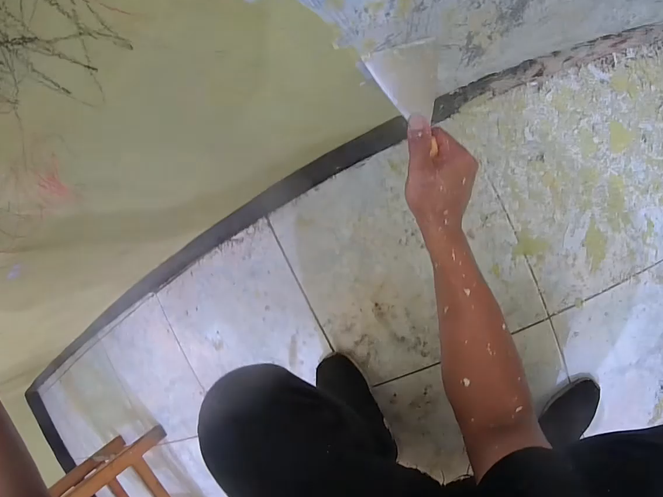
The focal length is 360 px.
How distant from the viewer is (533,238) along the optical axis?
524 millimetres

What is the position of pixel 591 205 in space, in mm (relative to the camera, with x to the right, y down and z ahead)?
(425, -84, 477)

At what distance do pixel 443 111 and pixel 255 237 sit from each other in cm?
42.3

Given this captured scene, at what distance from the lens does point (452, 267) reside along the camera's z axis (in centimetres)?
34.4

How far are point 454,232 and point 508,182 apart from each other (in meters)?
0.26

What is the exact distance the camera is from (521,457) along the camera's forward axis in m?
0.48

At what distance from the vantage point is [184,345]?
32.21 inches

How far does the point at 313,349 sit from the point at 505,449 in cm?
46.3

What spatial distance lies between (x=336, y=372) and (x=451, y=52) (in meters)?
0.56

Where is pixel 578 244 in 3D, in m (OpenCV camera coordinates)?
(0.405, -0.018, 0.492)

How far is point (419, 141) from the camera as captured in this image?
332mm

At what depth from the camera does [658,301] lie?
43.4 centimetres

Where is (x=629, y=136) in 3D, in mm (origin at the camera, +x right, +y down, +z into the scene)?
(496, -212, 432)

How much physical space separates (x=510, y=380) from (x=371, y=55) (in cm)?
34.0

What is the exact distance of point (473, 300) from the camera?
0.34 metres

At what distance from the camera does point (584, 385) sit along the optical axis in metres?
0.49

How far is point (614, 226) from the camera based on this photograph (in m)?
0.46

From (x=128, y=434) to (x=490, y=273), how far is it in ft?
4.15
